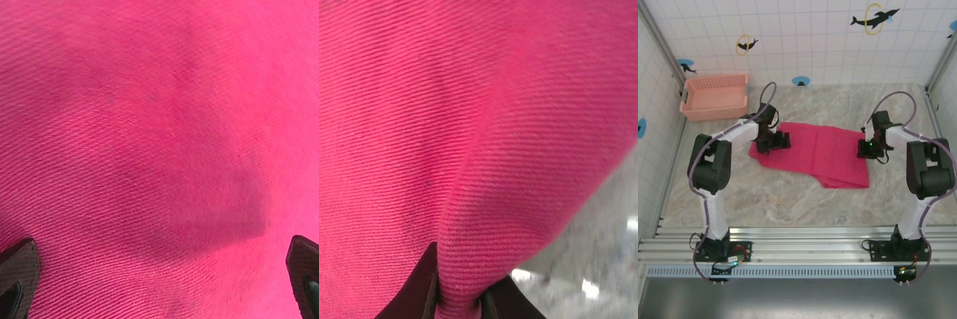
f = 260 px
### Quick one: fingertip distance to the pants seen at x=503, y=173?
A) 18 centimeters B) 4 centimeters C) 2 centimeters D) 8 centimeters
B

